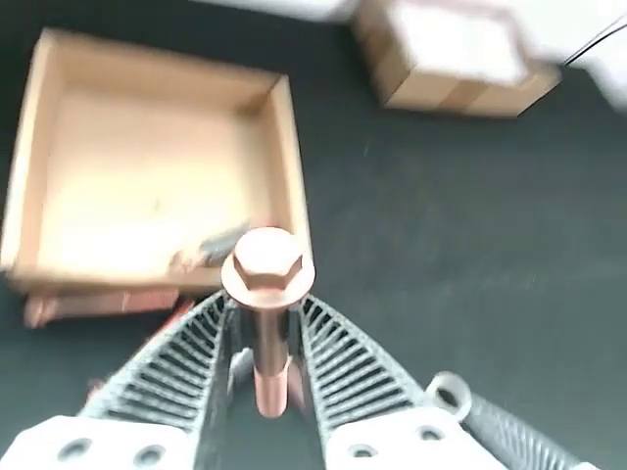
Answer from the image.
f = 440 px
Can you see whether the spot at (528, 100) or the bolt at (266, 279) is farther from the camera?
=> spot at (528, 100)
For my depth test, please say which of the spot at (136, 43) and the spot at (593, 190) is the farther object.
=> spot at (593, 190)
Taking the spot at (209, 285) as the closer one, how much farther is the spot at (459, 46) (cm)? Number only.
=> 23.3
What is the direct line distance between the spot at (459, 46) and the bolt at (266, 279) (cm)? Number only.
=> 47.5
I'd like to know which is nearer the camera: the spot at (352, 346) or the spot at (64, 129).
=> spot at (352, 346)
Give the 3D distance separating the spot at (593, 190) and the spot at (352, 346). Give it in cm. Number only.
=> 53.9
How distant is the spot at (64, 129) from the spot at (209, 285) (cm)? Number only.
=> 14.1
